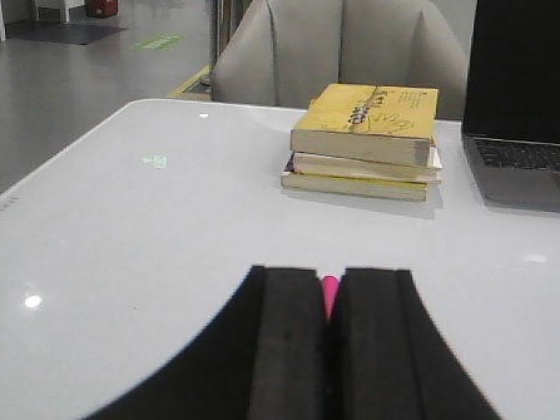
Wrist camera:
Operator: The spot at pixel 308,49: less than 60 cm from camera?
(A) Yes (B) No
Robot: (B) No
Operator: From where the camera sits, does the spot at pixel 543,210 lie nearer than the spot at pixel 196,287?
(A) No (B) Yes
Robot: (A) No
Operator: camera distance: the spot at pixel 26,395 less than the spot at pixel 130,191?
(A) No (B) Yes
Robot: (B) Yes
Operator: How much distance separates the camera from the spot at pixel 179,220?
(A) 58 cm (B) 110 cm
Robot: (A) 58 cm
